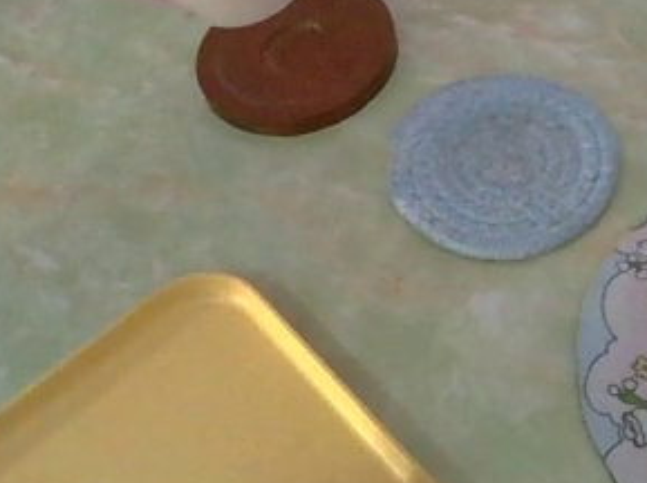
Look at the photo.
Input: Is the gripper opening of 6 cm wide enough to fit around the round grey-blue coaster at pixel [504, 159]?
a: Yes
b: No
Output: b
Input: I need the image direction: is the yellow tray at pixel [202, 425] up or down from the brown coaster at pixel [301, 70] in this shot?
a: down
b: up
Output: a
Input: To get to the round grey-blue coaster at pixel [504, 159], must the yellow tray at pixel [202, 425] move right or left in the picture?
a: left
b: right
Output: b
